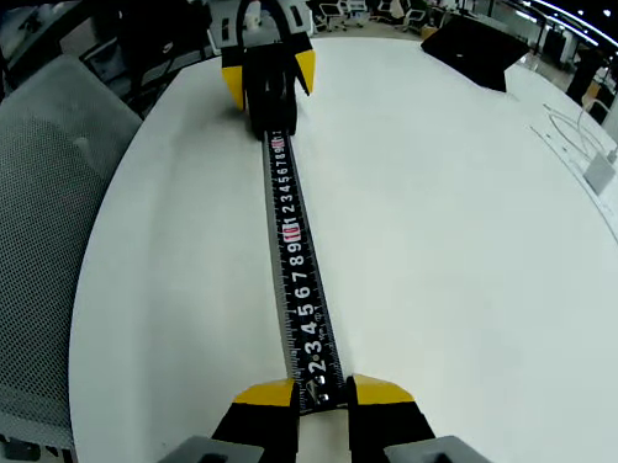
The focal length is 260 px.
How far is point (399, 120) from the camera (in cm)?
24.4
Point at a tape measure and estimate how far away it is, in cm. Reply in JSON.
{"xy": [307, 333], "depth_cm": 13.0}
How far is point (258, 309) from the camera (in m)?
0.147
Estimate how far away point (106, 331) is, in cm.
14.0
